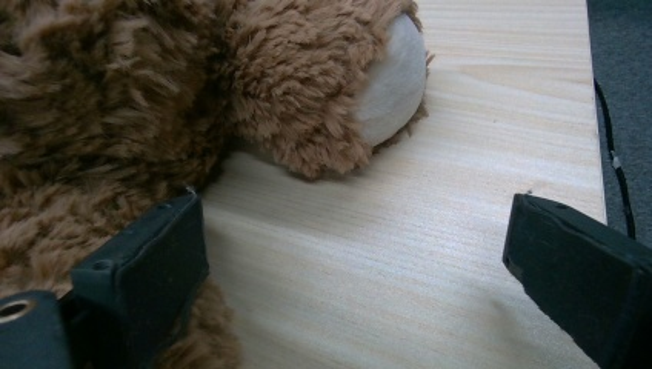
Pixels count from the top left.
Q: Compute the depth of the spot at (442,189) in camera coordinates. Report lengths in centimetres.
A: approx. 13.0 centimetres
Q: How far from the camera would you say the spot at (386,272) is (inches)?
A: approx. 4.5 inches
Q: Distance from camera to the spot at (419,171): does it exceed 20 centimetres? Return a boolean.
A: false
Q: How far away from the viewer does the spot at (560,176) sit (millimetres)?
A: approx. 125 millimetres
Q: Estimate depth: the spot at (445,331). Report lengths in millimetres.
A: approx. 101 millimetres
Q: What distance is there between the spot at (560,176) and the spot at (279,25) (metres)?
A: approx. 0.116 metres
